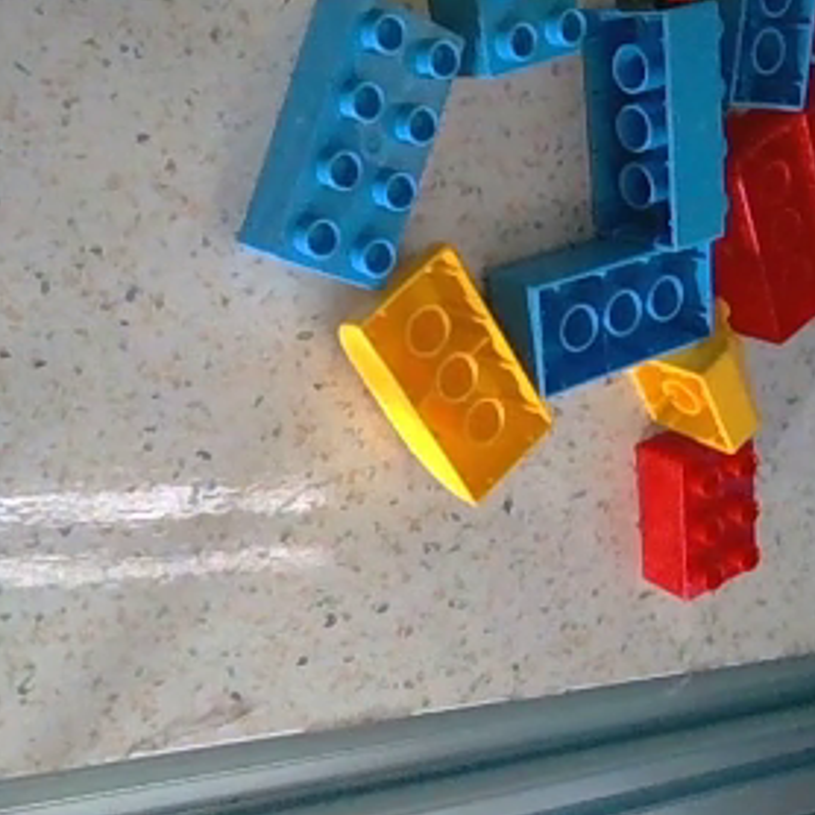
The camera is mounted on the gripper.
Of the red brick at (696, 511) and the blue brick at (347, 136), how many sit further right in the photo than the blue brick at (347, 136): none or one?
Answer:
One
To push the red brick at (696, 511) closer to the blue brick at (347, 136), which way in the camera image should the gripper shove it, right or left?
Answer:
Left
Reading the picture downward from its upper edge, which comes last, the red brick at (696, 511) or the yellow brick at (450, 370)?
Answer:
The red brick
